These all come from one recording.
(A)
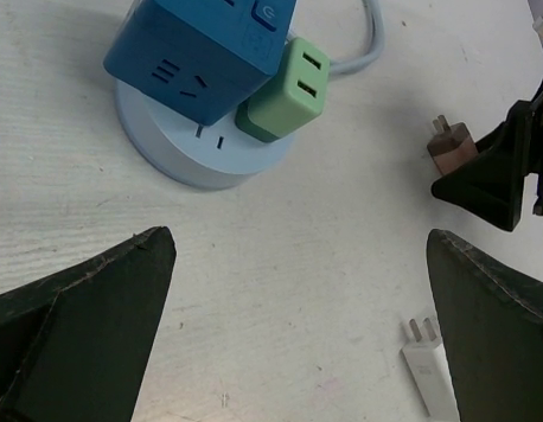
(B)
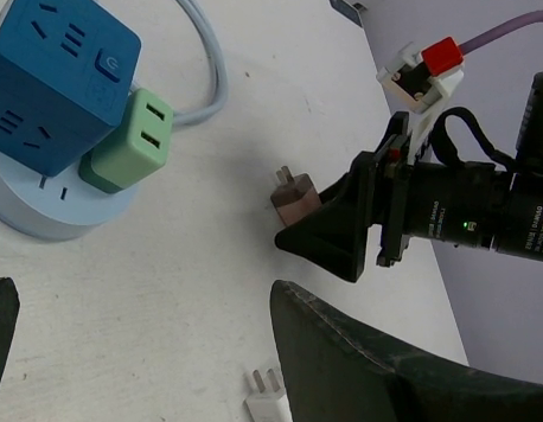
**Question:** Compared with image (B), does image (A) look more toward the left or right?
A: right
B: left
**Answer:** B: left

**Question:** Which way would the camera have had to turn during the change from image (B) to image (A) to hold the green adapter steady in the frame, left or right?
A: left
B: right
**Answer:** B: right

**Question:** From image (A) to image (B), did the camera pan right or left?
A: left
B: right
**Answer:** B: right

